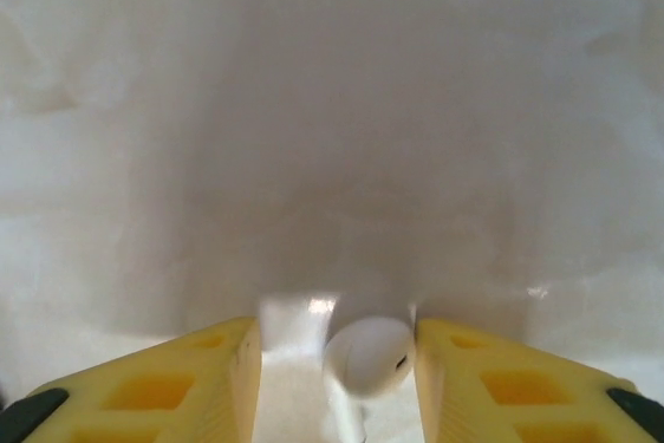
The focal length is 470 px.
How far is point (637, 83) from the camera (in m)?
0.074
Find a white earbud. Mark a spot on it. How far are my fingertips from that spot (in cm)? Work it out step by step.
Where the fingertips would meet: at (338, 340), depth ≈ 9.3 cm
White earbud: at (368, 359), depth ≈ 9.5 cm
Forward = object depth - fingertip depth = 9.5 - 9.3 = 0.2 cm
Right of the fingertips ≈ 0.6 cm
Down from the fingertips ≈ 0.5 cm
Straight-line distance = sqrt(forward^2 + right^2 + down^2) = sqrt(0.2^2 + 0.6^2 + 0.5^2) = 0.8 cm
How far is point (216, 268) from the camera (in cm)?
9.1
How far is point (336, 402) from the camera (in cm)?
10.0
